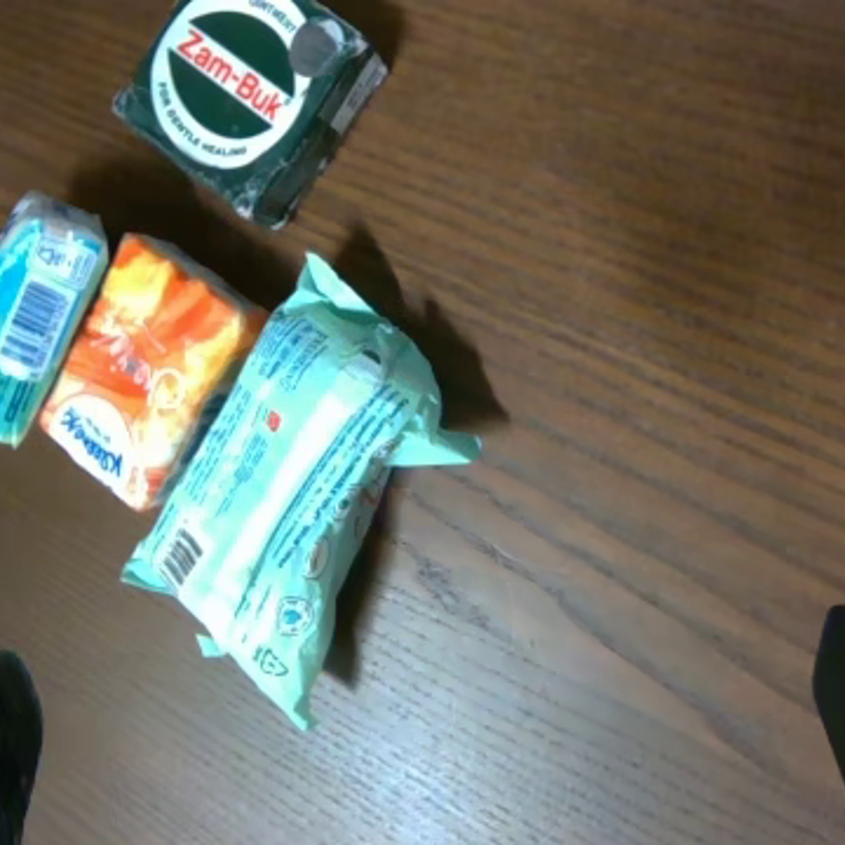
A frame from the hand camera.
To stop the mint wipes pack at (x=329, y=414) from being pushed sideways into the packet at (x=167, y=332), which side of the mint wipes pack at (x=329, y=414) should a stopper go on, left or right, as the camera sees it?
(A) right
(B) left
(B)
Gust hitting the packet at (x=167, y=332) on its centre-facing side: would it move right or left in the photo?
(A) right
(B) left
(B)
